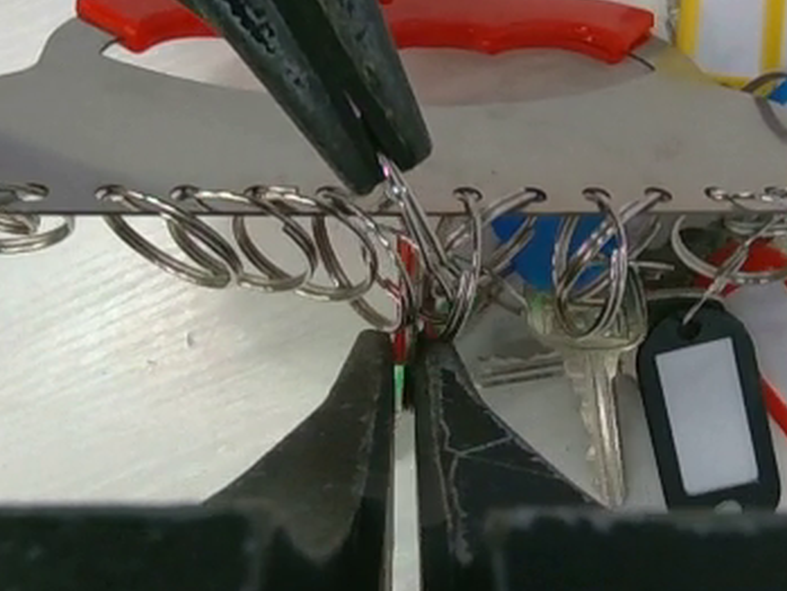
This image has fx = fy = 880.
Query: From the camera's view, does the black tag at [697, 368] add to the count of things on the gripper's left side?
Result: No
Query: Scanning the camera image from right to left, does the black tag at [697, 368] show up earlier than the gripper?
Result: Yes
